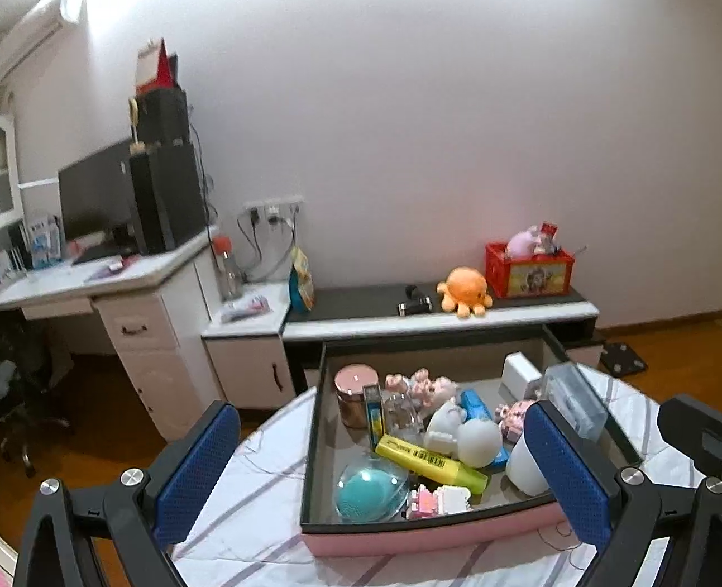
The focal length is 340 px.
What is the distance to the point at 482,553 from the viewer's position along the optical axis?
0.661 ft

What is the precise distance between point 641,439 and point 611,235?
4.848ft

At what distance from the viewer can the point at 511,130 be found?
117.5 cm

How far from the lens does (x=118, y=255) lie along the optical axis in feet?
3.662

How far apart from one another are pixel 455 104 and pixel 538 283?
2.513ft

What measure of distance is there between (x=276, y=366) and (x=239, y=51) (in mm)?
1228

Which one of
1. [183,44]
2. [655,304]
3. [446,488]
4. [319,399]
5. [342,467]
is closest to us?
[446,488]

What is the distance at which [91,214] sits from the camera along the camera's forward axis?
115.1cm

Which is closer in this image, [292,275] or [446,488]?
[446,488]

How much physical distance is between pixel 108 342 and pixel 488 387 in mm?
2093

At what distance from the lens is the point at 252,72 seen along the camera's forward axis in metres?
1.092

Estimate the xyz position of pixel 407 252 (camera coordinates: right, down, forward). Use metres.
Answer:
(0.191, -0.170, 1.395)

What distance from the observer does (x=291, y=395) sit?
4.024 ft

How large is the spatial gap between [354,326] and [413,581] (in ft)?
3.187

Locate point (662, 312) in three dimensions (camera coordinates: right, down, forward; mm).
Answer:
(1829, 99, 1497)

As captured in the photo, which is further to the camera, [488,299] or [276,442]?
[488,299]

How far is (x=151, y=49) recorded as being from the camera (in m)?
0.831

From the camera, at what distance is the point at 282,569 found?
20.2cm

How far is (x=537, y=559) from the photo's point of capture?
183mm

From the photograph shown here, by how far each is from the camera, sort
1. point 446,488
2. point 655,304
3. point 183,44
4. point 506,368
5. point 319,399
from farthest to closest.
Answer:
point 655,304, point 183,44, point 506,368, point 319,399, point 446,488

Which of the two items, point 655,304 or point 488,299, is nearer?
point 488,299

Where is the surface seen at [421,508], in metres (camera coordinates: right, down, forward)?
(0.044, 0.162, 0.220)

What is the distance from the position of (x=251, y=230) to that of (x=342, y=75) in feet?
2.336
